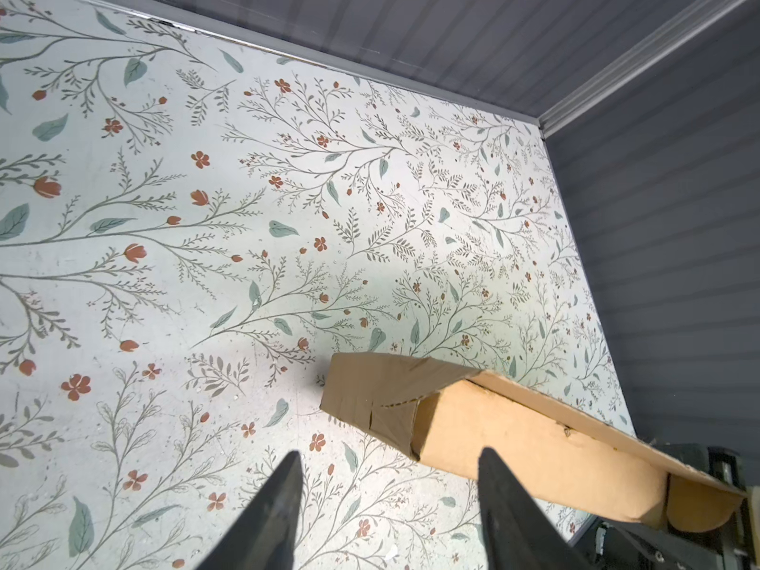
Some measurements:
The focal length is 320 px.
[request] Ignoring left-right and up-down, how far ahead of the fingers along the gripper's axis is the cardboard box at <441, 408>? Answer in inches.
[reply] ~2.6 inches.
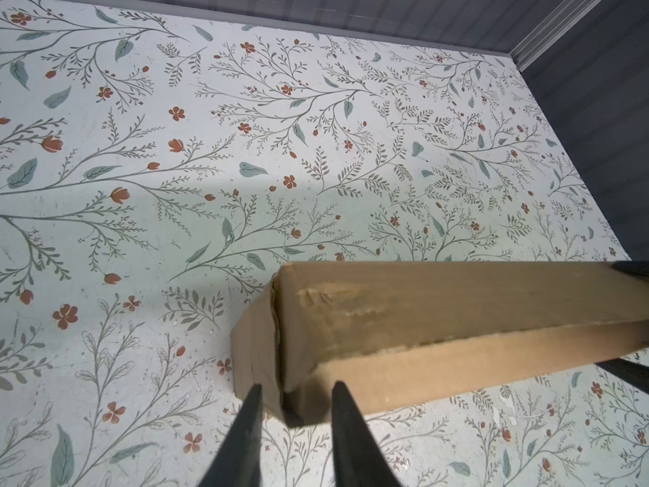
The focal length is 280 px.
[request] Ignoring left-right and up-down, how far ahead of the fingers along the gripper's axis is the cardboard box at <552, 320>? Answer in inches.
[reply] ~1.6 inches.
